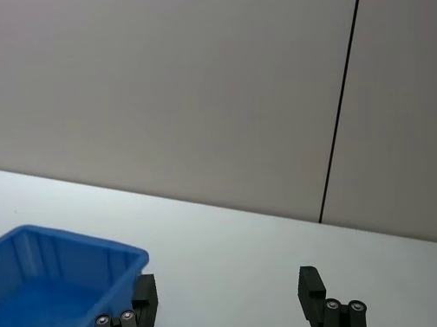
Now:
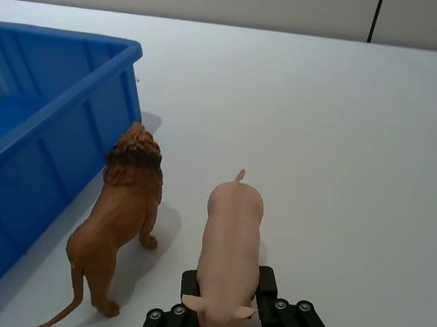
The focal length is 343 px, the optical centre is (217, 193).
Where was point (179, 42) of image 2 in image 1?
[173, 222]
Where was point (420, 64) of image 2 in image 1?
[359, 245]
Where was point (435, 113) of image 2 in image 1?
[370, 293]
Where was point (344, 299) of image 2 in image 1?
out of view
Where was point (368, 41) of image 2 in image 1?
[320, 221]
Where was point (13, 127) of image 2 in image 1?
[40, 310]
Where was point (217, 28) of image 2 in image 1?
[202, 209]
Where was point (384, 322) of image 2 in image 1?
out of view
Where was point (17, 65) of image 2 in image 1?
[49, 257]
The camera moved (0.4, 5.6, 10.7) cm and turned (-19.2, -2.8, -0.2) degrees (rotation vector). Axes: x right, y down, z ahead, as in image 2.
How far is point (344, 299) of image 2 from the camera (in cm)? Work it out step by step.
Same point in image 1: out of view, so can't triangulate
Estimated depth ≈ 19.3 cm
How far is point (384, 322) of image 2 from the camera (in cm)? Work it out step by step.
Same point in image 1: out of view, so can't triangulate
Estimated depth ≈ 18.4 cm
